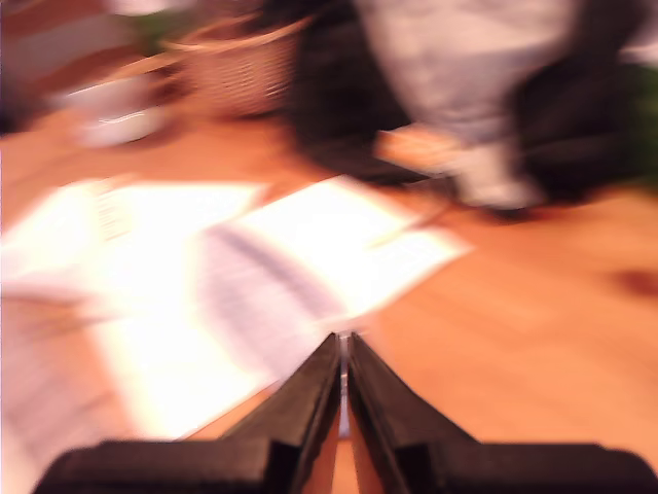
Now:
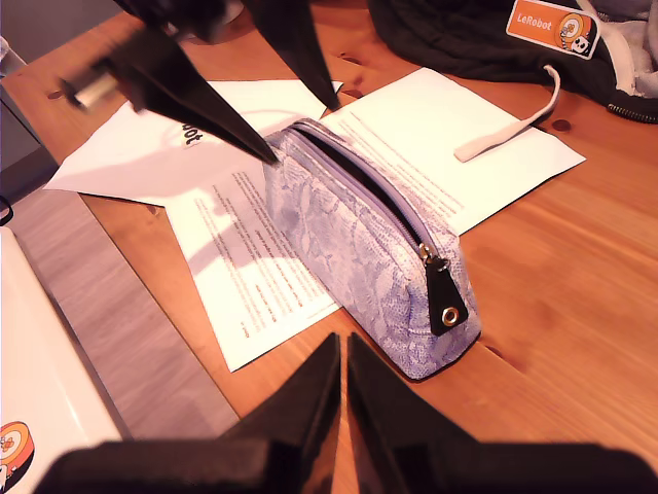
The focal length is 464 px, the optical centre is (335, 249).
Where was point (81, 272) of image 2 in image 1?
[3, 363]
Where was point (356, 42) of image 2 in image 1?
[272, 155]
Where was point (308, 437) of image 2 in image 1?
on the gripper
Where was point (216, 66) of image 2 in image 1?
[142, 171]
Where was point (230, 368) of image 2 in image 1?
hidden
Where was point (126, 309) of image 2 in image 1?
[52, 396]
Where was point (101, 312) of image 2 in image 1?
[25, 401]
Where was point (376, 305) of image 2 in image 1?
hidden
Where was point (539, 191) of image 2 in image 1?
[423, 276]
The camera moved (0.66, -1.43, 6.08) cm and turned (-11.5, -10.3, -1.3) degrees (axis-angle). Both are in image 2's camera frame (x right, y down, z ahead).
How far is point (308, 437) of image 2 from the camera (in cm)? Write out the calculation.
In image 1: it moves with the camera, so can't triangulate
Depth by eye ≈ 8.0 cm
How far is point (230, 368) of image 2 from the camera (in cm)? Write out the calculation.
In image 1: hidden, so can't triangulate
Depth by eye ≈ 31.0 cm
